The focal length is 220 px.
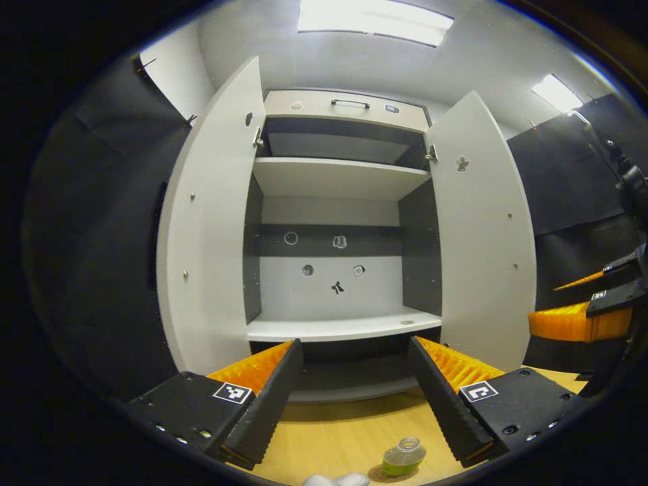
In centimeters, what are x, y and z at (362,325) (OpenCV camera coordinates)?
(8.5, 22.3, 47.0)

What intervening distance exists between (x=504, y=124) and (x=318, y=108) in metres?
2.581

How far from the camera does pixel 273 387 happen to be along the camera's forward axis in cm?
8.8

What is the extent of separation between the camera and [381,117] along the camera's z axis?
48.3 cm

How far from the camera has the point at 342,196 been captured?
2.291ft

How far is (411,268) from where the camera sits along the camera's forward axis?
0.630 meters

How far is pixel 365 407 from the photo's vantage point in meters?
0.406

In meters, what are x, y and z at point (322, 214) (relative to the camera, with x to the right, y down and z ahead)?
(-0.005, -0.104, 0.699)

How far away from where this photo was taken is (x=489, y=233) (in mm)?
300

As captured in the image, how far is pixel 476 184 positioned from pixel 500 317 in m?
0.287

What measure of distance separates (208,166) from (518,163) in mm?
1492

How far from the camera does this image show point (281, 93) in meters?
0.473

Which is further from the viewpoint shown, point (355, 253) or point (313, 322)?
point (355, 253)

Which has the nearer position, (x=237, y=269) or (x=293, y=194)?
(x=237, y=269)

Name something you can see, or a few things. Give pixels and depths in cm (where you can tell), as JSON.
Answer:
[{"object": "grey cabinet", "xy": [339, 229], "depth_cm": 69.7}, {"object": "pale wooden table", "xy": [336, 435]}, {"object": "small clear bottle", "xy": [403, 457]}]

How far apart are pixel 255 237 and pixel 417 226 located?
47.1cm

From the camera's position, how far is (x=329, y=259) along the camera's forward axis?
0.678 m

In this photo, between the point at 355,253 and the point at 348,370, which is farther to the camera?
the point at 355,253
